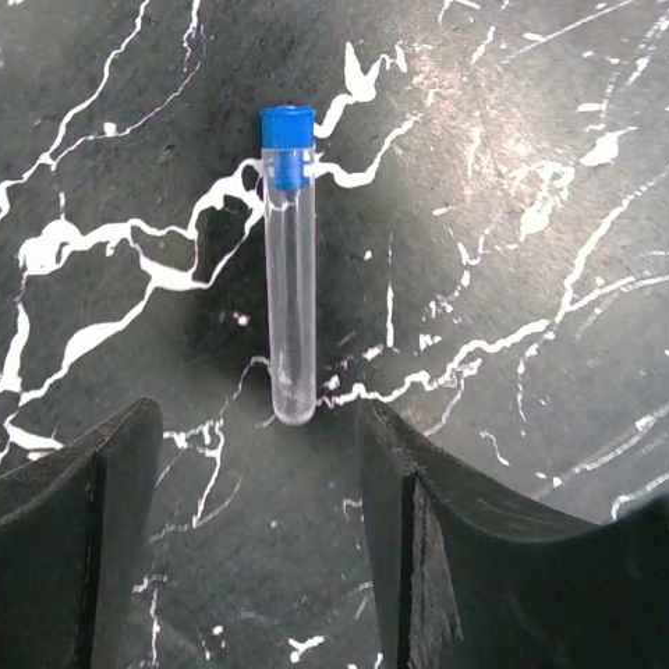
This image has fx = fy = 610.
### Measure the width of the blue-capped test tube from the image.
approx. 1.3cm

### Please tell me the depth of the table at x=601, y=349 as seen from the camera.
approx. 16.5cm

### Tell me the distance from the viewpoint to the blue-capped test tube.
approx. 16.9cm

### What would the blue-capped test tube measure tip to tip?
approx. 9.0cm

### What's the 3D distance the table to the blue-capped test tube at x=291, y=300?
approx. 8.6cm

